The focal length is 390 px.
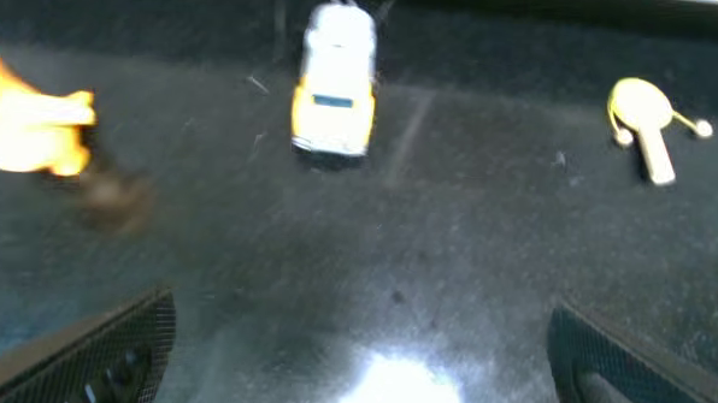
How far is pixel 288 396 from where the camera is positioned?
0.844 ft

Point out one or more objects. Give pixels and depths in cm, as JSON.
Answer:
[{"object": "yellow-and-grey plastic toy truck", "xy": [336, 83], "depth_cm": 27.2}]

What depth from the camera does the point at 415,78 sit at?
0.360 m

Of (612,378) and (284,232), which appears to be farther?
(284,232)

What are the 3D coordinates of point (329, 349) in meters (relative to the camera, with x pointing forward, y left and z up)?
(0.270, 0.021, -0.103)

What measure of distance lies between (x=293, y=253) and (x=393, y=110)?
0.153 m

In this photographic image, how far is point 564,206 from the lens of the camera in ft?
1.081

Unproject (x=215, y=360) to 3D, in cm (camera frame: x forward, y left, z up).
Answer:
(26.0, 9.8, -10.8)

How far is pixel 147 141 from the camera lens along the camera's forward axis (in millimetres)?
312

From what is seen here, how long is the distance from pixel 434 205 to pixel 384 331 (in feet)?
0.349

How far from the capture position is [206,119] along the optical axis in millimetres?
324

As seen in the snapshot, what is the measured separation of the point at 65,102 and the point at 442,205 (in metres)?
0.280

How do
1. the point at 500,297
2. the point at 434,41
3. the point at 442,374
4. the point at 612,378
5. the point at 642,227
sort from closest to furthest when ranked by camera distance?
the point at 612,378, the point at 442,374, the point at 500,297, the point at 642,227, the point at 434,41

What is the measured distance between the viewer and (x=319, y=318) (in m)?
0.278

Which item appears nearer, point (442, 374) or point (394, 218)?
point (442, 374)

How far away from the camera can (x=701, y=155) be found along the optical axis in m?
0.361

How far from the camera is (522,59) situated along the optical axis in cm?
38.0

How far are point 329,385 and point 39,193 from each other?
0.863 ft
